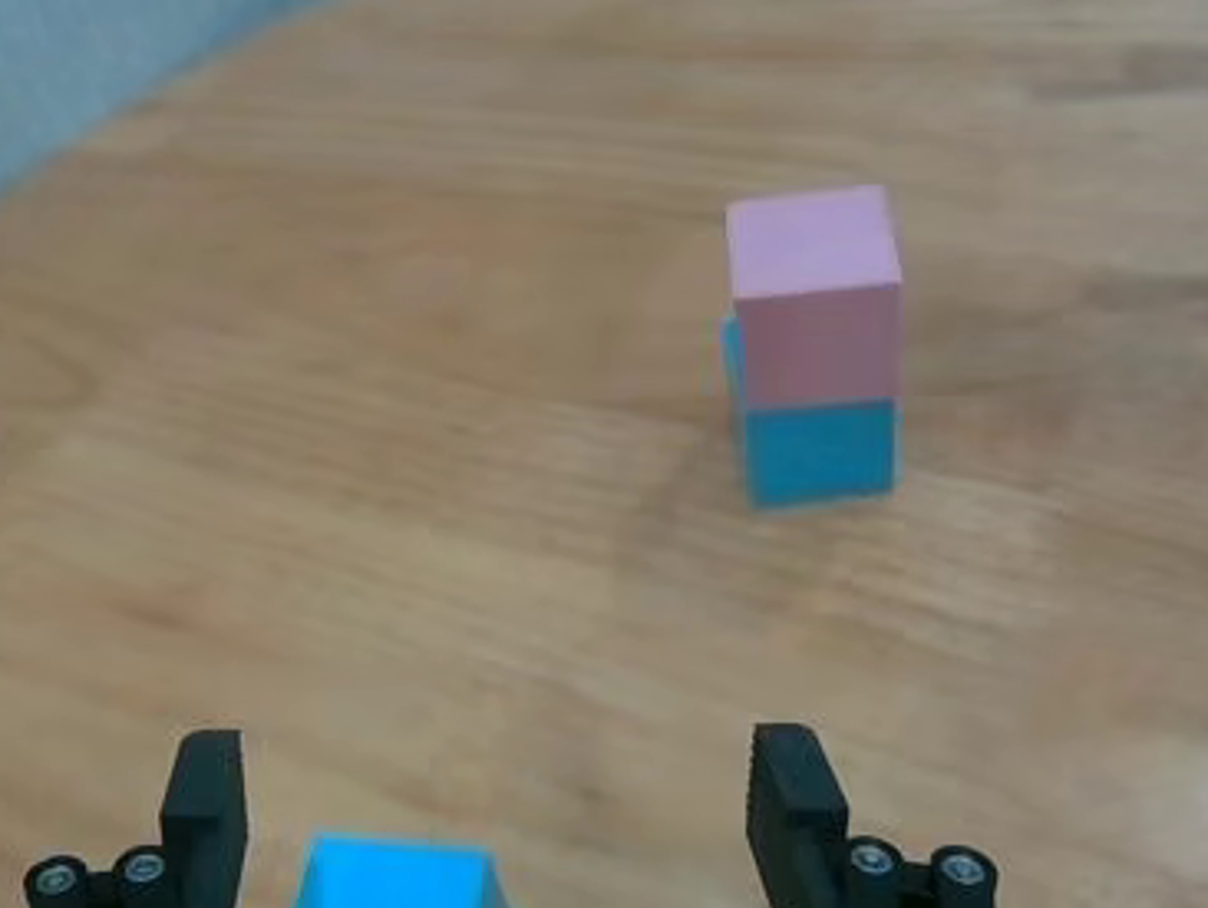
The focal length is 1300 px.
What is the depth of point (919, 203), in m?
0.340
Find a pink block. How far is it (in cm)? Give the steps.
Pixel: (813, 255)
Endpoints: (806, 192), (829, 402)
Apparent size = √((829 - 806)² + (402 - 192)²) = 211 px
Real size ≈ 4.1 cm
Distance from the camera = focal length · real size / apparent size = 1300 · 4.1 / 211 = 25.3 cm
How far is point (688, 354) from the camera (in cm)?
31.9
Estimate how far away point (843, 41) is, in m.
0.404
